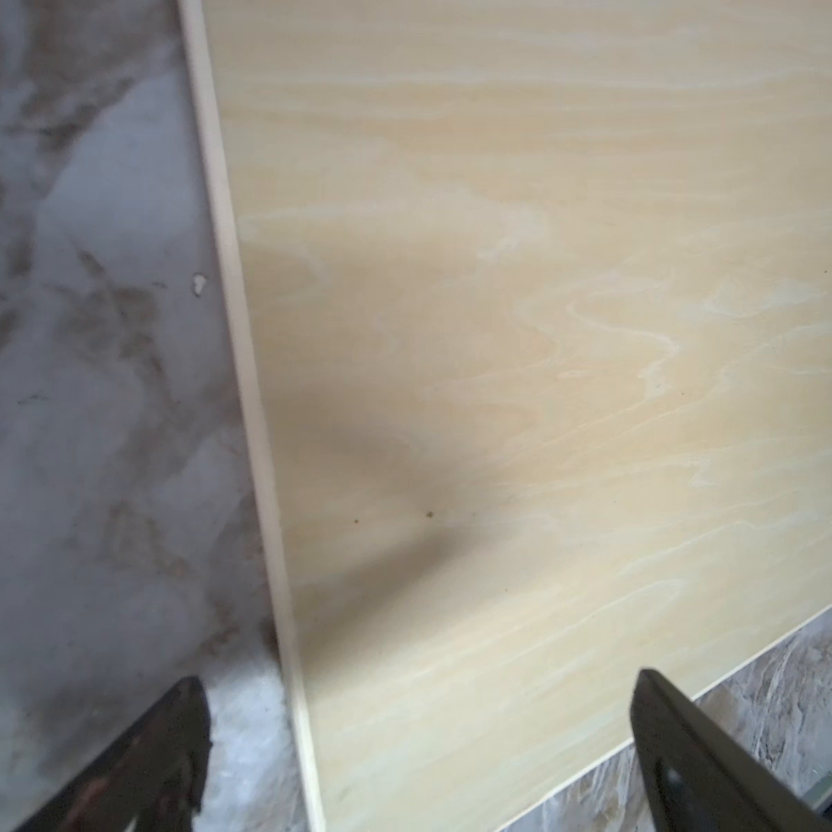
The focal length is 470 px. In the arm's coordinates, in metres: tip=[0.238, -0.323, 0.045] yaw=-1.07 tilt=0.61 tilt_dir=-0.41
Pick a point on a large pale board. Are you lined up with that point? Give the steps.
Large pale board: pixel (614, 244)
Spot straight below the gripper: (372, 626)
Error right in the picture ≈ 0.071 m
Error up in the picture ≈ 0.094 m
Picture right, in the arm's axes = (cos(yaw), sin(yaw)) = (cos(-1.07), sin(-1.07)) = (0.480, -0.877)
Picture up, in the arm's axes = (-sin(yaw), cos(yaw)) = (0.877, 0.480)
Move = error right · picture right + error up · picture up = 0.071 · (0.480, -0.877) + 0.094 · (0.877, 0.480) = (0.117, -0.017) m
Target = tip + move = (0.238, -0.323) + (0.117, -0.017) = (0.355, -0.340) m
Distance to move = √(0.117² + (-0.017)²) = 0.118 m
Lined up (within 0.02 m)? 0.118 ≥ 0.02, so no
